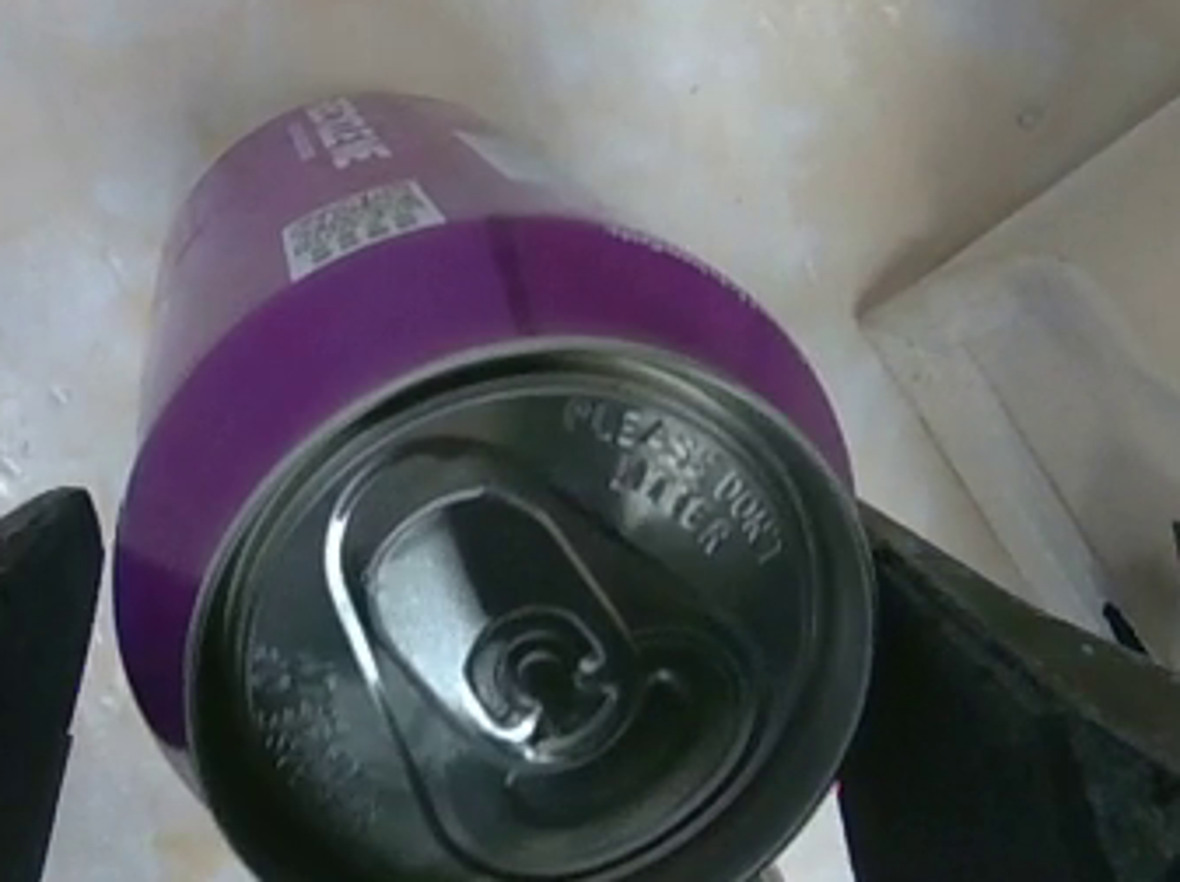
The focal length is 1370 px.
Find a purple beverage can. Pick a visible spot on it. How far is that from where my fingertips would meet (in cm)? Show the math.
Where the fingertips would meet: pixel (449, 535), depth ≈ 14.9 cm
Purple beverage can: pixel (498, 586), depth ≈ 10.2 cm
Ahead = object depth − fingertip depth = 10.2 − 14.9 = -4.7 cm
Right of the fingertips ≈ 0.3 cm
Down from the fingertips ≈ -0.2 cm
Distance = √(ahead² + right² + down²) = √((-4.7)² + 0.3² + (-0.2)²) = 4.7 cm
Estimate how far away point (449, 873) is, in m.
0.110
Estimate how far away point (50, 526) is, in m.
0.135
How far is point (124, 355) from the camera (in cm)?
21.0
